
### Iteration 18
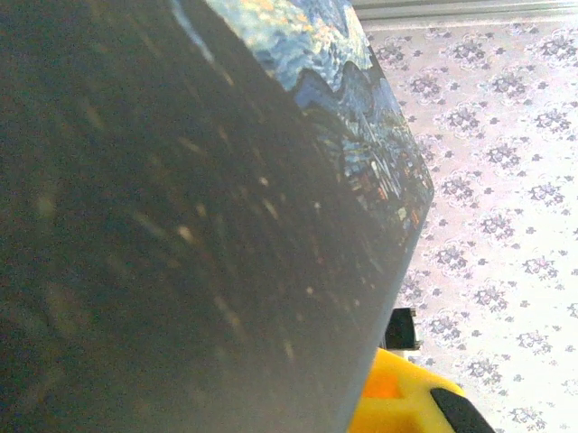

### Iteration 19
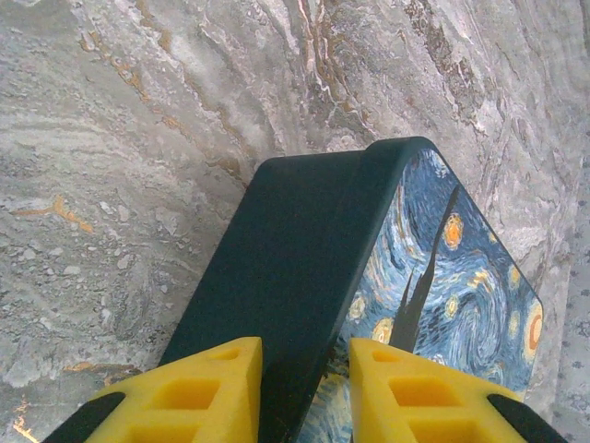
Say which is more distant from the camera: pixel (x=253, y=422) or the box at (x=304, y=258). The box at (x=304, y=258) is the farther one.
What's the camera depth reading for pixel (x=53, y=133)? Depth: 11.2 cm.
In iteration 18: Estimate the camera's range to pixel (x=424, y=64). 59.1 cm.
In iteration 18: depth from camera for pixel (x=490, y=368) Maybe 52.6 cm.
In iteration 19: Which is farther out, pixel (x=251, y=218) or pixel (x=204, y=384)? It would be pixel (x=251, y=218).
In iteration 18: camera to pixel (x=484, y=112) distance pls Somewhere near 56.0 cm.
